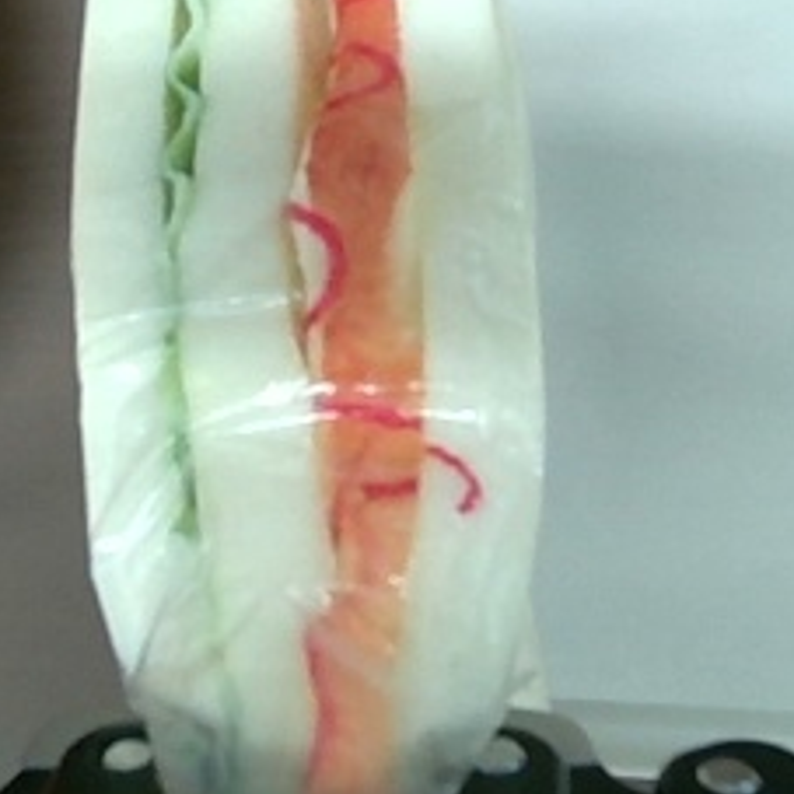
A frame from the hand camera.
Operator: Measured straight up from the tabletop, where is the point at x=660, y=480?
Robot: About 0.000 m
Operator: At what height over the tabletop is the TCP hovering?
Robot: About 0.221 m
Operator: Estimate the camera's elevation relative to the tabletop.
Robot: About 0.367 m
